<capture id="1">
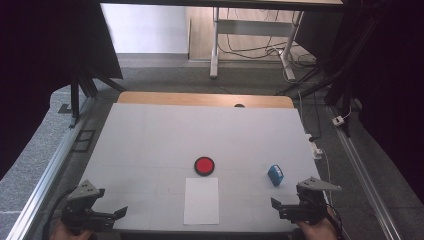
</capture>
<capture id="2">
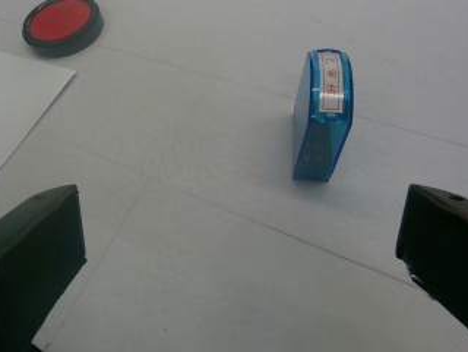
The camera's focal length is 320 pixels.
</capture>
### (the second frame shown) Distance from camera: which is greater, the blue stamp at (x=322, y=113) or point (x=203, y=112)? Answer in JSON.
{"answer": "point (x=203, y=112)"}

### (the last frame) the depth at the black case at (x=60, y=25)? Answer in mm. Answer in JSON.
{"answer_mm": 259}

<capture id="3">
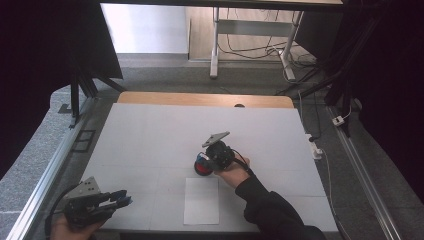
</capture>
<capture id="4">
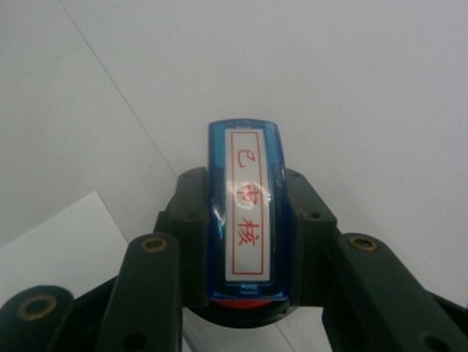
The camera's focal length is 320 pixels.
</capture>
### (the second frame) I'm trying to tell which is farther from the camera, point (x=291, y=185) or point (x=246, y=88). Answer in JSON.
{"answer": "point (x=246, y=88)"}

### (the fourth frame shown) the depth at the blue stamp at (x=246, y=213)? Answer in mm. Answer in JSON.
{"answer_mm": 86}

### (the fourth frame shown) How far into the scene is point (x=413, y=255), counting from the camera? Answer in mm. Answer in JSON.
{"answer_mm": 148}

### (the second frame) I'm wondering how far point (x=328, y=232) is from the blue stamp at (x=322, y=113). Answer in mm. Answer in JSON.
{"answer_mm": 67}

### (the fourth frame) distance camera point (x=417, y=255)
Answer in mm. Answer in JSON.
{"answer_mm": 149}

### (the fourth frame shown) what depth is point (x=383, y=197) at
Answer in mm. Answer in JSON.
{"answer_mm": 159}

